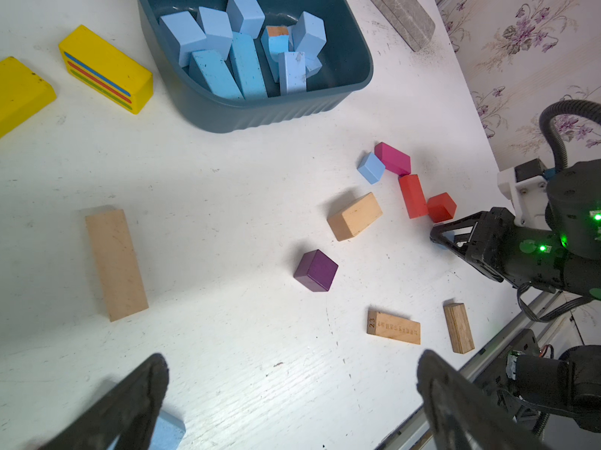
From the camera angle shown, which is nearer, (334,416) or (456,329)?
(334,416)

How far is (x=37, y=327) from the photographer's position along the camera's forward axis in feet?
0.544

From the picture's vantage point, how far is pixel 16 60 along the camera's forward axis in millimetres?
179

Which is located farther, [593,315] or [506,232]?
[593,315]

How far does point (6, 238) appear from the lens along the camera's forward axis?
6.58 inches

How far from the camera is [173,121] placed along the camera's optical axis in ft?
0.788

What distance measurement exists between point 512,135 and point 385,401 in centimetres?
65.5

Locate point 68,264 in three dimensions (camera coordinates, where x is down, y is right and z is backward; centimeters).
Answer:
(2.7, -16.9, -18.0)

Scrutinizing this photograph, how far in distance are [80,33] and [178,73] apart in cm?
9.1

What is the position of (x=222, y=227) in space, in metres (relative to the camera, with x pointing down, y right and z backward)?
(0.002, -0.075, -0.241)

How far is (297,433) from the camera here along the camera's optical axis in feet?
0.774

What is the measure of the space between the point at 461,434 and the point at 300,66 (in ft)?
1.016

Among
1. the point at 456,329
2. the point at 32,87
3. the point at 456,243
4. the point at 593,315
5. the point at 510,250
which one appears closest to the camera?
the point at 32,87

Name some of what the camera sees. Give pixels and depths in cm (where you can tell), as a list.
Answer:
- tray [270,113]
- blue building blocks [245,75]: 27.3 cm

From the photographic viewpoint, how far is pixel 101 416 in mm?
65

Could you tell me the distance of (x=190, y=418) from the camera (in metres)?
0.197

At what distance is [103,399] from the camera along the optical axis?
0.070 meters

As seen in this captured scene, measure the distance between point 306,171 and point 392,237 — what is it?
151 mm
